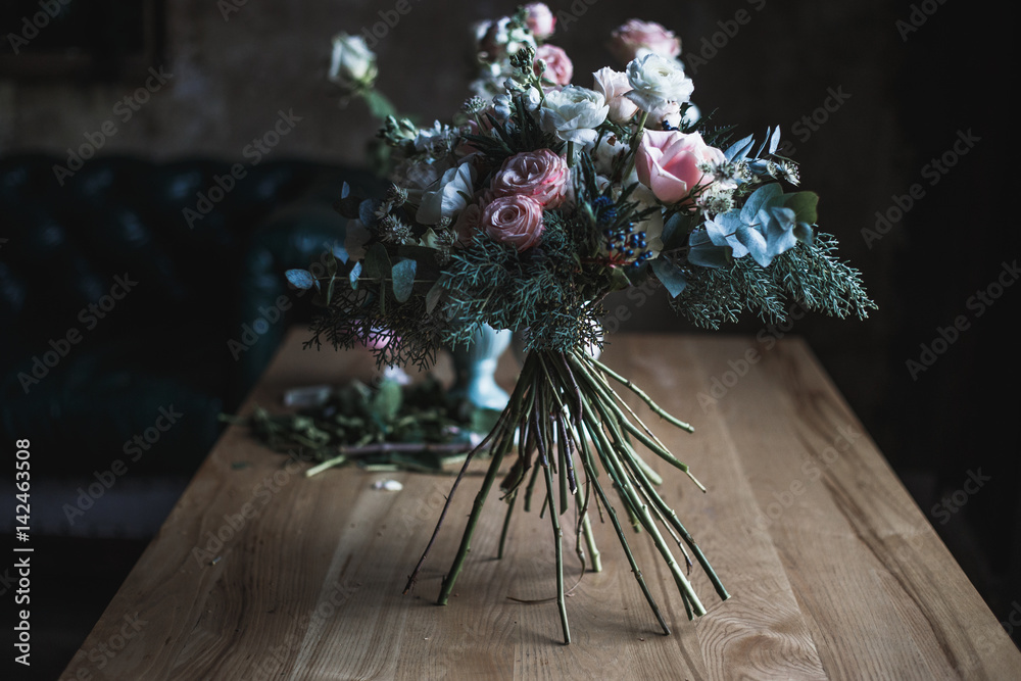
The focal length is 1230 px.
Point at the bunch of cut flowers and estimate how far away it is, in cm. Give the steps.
Pixel: (558, 258)
Edge pixels: (523, 8), (666, 631)
Size in pixels = √((666 − 523)² + (631 − 8)²) = 639 px
Physical size ≈ 43.1 cm
Distance from the camera = focal length × physical size / size in pixels = 1230 × 43.1 / 639 = 83.0 cm
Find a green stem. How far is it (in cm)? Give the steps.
Pixel: (638, 504)
Edge pixels: (583, 404), (699, 613)
Size in pixels = √((699 − 583)² + (613 − 404)²) = 239 px
Physical size ≈ 17.4 cm
Distance from the camera = focal length × physical size / size in pixels = 1230 × 17.4 / 239 = 89.5 cm
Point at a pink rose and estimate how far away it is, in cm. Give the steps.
Pixel: (674, 163)
Edge pixels: (635, 161), (725, 161)
Size in pixels = 725 − 635 = 90 px
Physical size ≈ 5.8 cm
Distance from the camera = focal length × physical size / size in pixels = 1230 × 5.8 / 90 = 79.3 cm
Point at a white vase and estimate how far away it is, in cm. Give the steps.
Pixel: (481, 369)
Edge pixels: (476, 405), (486, 325)
Size in pixels = √((486 − 476)² + (405 − 325)²) = 81 px
Physical size ≈ 8.4 cm
Distance from the camera = focal length × physical size / size in pixels = 1230 × 8.4 / 81 = 127.6 cm
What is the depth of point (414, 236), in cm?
84.7
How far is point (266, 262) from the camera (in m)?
1.667
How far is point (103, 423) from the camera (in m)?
1.635
